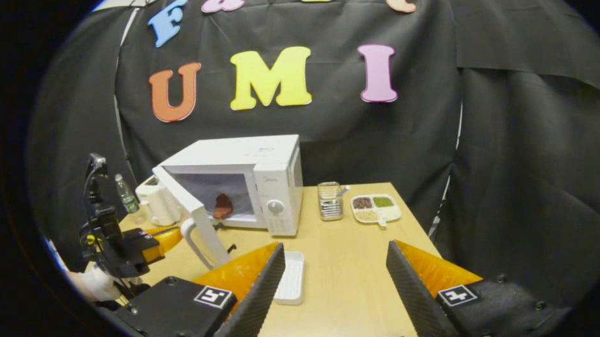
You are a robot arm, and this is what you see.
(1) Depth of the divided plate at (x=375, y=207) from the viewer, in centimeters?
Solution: 65.8cm
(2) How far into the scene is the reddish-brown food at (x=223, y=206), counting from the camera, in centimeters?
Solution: 66.8cm
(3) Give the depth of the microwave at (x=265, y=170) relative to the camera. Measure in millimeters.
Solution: 473mm
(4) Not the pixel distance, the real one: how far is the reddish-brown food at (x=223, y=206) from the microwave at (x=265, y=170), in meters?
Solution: 0.303m
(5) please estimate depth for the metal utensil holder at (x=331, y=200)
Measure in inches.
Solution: 25.3in
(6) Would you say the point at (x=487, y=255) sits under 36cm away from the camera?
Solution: no
